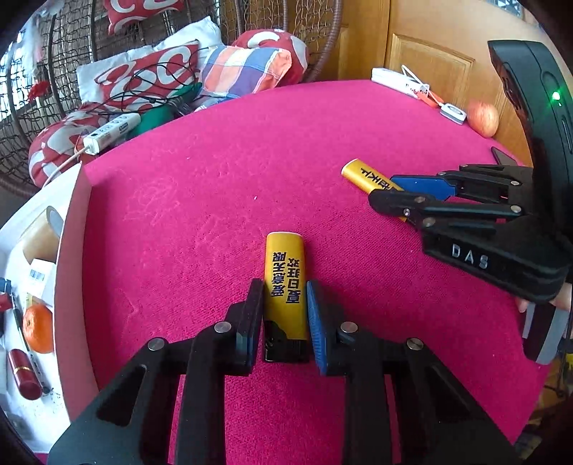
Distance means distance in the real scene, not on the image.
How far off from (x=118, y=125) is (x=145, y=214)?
29.6 centimetres

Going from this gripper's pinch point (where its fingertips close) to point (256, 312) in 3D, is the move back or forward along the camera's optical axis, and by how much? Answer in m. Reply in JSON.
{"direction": "back", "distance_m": 0.041}

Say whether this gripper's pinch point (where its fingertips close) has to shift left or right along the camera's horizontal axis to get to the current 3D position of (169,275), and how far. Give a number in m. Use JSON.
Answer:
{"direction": "left", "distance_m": 0.078}

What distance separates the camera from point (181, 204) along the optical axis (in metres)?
0.177

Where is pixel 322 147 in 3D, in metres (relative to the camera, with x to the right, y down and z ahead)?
(0.043, -0.095, 0.226)

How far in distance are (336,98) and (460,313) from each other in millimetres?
371

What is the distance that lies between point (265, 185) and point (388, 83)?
1.658 feet

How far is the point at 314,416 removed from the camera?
84mm

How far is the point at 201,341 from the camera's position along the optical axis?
6.8cm

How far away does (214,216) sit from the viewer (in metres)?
0.168

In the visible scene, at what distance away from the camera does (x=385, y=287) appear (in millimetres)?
128

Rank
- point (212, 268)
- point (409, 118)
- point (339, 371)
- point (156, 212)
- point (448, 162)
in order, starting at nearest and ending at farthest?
1. point (339, 371)
2. point (212, 268)
3. point (156, 212)
4. point (448, 162)
5. point (409, 118)

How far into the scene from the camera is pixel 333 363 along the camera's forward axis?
0.065 meters

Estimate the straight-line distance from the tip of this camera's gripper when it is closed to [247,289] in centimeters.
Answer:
2.2

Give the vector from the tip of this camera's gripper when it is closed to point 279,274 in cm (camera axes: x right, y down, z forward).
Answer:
(-0.2, -1.3, -1.0)

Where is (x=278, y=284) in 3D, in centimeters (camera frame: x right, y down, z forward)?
(-0.3, 2.7, 11.6)

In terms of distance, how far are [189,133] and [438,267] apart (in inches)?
12.77

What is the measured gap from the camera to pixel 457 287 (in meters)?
0.122

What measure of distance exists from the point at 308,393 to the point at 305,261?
8.2 centimetres

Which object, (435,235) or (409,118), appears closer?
(435,235)

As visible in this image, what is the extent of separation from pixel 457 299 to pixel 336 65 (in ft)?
2.423

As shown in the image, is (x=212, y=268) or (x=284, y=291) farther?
(x=212, y=268)

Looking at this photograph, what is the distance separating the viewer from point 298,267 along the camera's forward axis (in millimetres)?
125

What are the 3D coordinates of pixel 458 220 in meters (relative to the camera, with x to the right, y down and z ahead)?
(0.085, -0.007, 0.082)

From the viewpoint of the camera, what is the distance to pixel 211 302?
0.125 metres

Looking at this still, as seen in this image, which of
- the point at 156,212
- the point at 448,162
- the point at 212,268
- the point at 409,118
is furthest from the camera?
the point at 409,118

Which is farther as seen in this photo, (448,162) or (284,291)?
(448,162)
